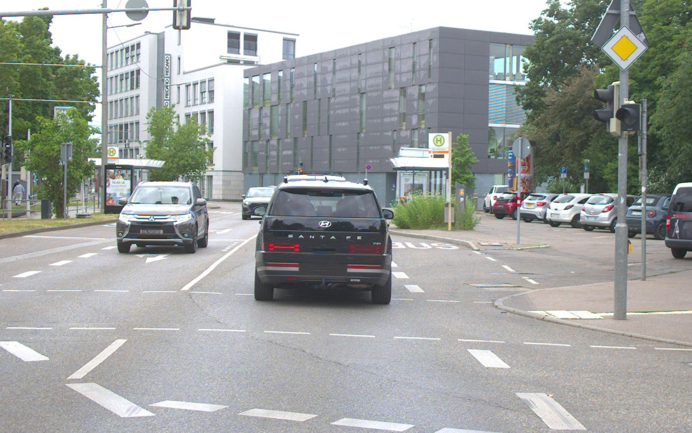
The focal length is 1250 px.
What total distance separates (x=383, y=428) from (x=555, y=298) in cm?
1083

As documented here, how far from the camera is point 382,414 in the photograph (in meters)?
8.82

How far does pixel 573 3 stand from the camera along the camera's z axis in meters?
65.0

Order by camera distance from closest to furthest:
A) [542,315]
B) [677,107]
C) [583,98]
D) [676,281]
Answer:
1. [542,315]
2. [676,281]
3. [677,107]
4. [583,98]

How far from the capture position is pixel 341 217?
1608cm

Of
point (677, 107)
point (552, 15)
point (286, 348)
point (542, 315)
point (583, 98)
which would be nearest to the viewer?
point (286, 348)

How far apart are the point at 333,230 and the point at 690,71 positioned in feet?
114

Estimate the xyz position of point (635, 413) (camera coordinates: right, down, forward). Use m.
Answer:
(2.08, 1.40, 8.96)

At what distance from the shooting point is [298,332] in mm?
13856

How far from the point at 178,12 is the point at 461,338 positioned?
19.3 meters

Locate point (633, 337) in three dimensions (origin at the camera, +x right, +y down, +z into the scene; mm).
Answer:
(3359, 1395, 14547)

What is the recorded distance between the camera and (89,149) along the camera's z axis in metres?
47.7

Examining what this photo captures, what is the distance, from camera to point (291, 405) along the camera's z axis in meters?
9.05

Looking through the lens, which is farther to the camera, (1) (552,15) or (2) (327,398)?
(1) (552,15)

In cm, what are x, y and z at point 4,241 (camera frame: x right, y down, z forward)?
(-890, 65, 3243)

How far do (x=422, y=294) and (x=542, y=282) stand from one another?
3.83 metres

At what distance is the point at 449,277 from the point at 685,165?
948 inches

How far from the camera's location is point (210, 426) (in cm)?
831

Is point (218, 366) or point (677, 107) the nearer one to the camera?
point (218, 366)

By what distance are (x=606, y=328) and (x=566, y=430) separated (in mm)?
7078

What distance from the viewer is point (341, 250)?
52.3 feet

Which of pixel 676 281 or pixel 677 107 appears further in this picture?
pixel 677 107

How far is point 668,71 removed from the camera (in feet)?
157
